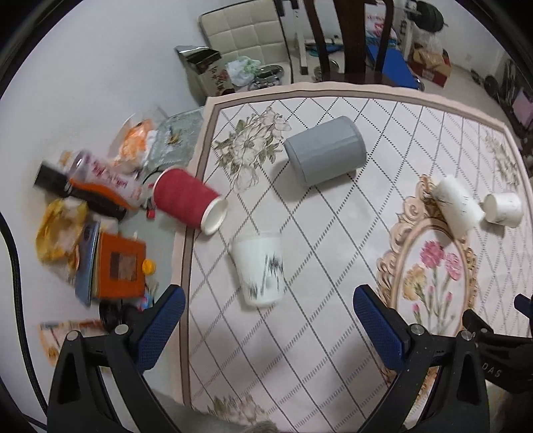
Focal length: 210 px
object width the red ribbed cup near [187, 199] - 2.8 inches.
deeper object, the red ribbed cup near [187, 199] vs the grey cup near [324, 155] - The red ribbed cup.
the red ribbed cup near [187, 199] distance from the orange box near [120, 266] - 7.5 inches.
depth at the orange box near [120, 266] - 11.9 inches.
